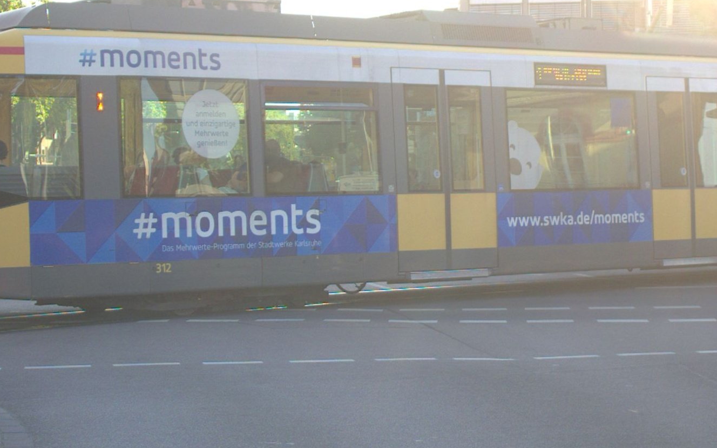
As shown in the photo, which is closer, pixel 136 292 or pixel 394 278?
pixel 136 292

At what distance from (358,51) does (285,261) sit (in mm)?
2571

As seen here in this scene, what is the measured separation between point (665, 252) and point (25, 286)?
9040mm

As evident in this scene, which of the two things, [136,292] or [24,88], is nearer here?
[136,292]

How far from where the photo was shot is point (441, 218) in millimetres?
21546

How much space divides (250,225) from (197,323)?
54.2 inches

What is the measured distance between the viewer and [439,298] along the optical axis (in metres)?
22.4

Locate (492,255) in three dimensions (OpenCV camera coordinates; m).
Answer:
(1.58, 0.37, 21.88)

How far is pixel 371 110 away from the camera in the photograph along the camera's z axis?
20.9 m

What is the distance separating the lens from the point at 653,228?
77.4 ft

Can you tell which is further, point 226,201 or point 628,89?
point 628,89

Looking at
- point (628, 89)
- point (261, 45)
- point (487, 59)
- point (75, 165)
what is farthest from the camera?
point (628, 89)

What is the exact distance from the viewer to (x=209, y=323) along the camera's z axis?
1896 cm

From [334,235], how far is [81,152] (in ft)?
10.6

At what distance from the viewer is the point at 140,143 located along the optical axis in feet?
72.2

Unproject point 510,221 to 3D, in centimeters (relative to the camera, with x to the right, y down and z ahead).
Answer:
(182, -3, 2209)

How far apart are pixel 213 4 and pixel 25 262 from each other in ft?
12.2

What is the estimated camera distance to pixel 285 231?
65.8ft

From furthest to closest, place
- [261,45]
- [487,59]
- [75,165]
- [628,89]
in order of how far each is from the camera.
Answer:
1. [628,89]
2. [487,59]
3. [261,45]
4. [75,165]

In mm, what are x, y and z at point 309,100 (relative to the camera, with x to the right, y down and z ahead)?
(-547, -1360, 20449)

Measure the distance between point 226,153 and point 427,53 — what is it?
3.16 metres

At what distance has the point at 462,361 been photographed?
15142mm

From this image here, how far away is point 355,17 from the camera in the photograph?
69.3 feet
